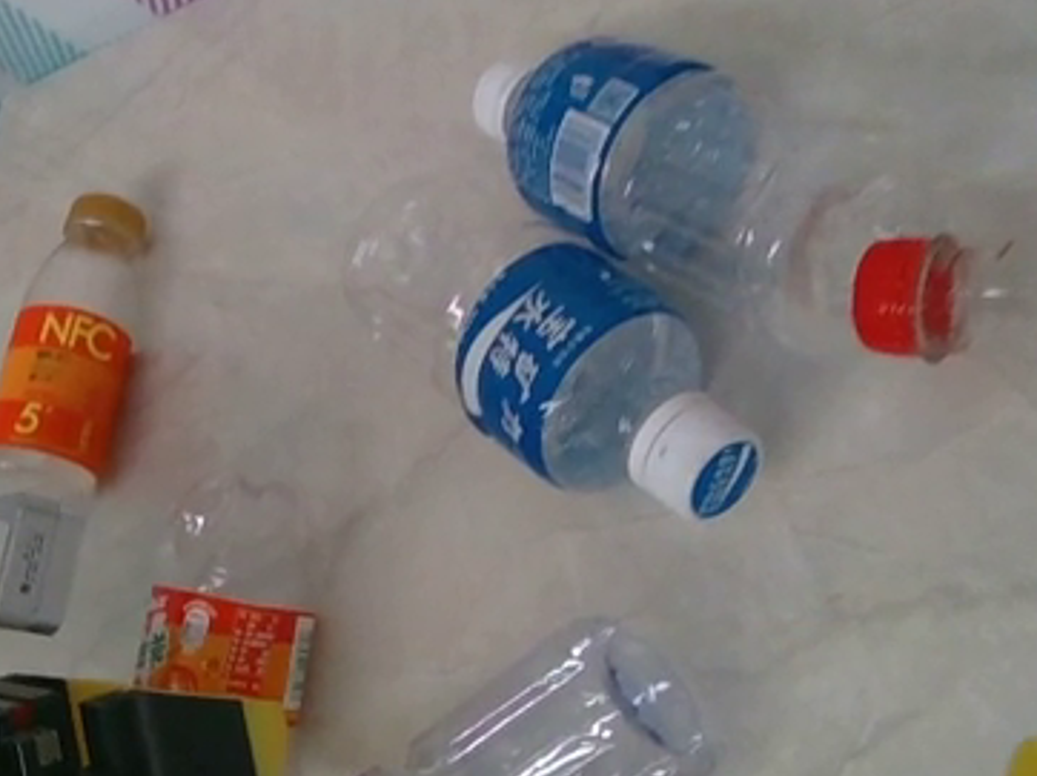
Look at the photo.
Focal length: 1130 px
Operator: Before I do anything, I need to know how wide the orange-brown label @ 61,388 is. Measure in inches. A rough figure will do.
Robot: 2 inches
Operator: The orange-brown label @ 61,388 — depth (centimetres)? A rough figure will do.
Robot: 53 centimetres
